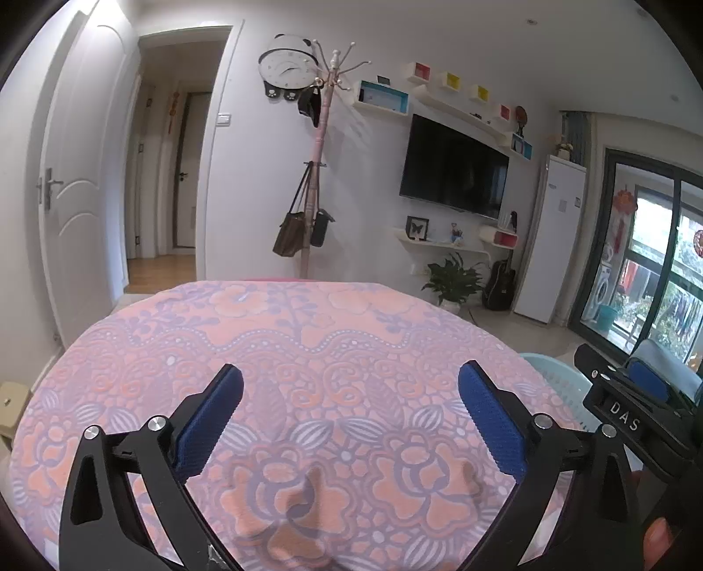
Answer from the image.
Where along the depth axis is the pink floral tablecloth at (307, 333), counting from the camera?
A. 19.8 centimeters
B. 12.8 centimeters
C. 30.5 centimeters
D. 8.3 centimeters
C.
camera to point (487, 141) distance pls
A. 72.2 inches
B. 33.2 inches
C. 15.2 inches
A.
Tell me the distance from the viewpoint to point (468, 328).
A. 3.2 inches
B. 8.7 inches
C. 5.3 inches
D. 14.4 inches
D.
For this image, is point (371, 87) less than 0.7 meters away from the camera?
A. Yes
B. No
B.
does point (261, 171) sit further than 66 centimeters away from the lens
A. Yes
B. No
A.
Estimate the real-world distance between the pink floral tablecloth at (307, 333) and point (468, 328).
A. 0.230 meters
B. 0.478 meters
A.
